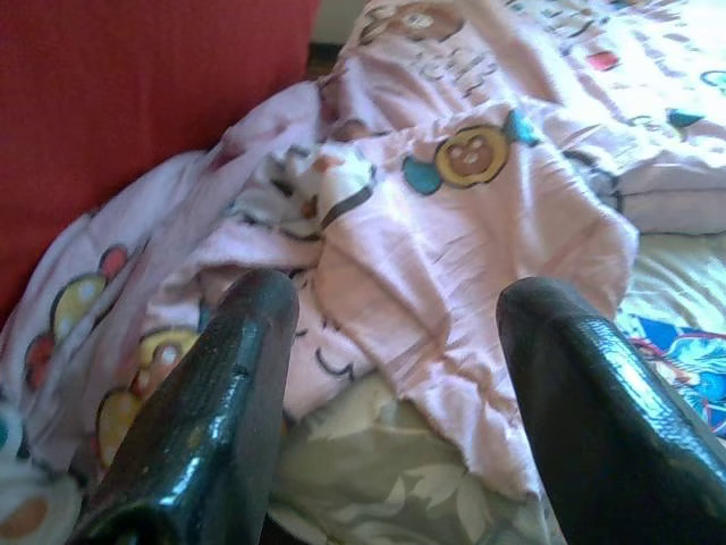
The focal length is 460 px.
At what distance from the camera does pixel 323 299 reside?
38.1 centimetres

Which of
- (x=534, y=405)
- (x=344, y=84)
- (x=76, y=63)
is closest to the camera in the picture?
(x=534, y=405)

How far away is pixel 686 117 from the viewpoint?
2.128 ft

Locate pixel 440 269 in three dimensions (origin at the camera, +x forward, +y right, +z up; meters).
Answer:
(0.412, 0.067, 0.003)

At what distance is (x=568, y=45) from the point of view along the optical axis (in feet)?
2.63

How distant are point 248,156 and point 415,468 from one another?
319mm

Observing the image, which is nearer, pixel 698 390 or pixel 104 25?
pixel 104 25

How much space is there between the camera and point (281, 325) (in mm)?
88

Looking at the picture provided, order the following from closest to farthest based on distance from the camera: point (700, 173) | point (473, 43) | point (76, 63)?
1. point (76, 63)
2. point (700, 173)
3. point (473, 43)

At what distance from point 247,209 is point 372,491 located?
26.1 cm

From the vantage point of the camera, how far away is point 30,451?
33.1 cm

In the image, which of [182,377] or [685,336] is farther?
[685,336]

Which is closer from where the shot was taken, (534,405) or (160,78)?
(534,405)

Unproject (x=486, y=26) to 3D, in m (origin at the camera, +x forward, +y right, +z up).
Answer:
(0.822, 0.217, 0.445)

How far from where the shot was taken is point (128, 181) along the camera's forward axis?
0.46 metres

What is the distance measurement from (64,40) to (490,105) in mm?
373

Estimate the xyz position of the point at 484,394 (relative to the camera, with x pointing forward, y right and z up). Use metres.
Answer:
(0.356, 0.092, -0.094)

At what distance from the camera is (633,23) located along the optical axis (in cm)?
87.4

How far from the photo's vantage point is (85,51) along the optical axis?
12.50 inches

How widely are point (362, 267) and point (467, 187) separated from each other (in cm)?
16.0

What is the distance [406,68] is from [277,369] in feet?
2.33

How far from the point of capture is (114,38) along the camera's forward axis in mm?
332

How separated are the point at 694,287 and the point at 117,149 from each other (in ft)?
1.89
